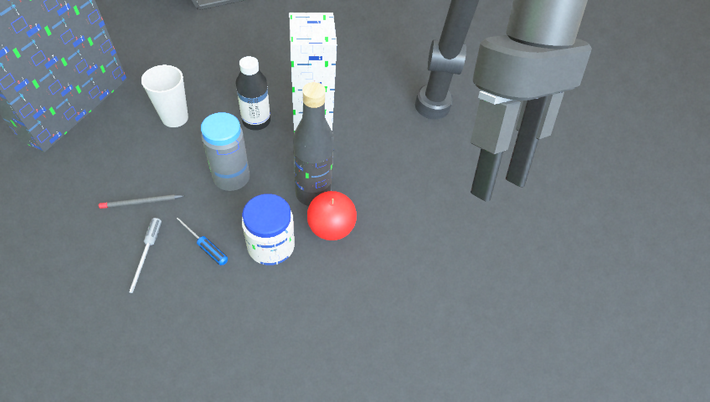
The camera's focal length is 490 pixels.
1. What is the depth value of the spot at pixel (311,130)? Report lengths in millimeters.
676 mm.
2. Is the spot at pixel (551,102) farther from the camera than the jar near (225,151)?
No.
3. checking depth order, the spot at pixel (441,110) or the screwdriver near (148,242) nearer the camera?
The screwdriver near (148,242).
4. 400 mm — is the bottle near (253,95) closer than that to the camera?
No.
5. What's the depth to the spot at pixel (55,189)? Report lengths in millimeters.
792 mm.
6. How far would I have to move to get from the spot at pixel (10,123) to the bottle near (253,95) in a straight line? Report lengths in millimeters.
395 mm.
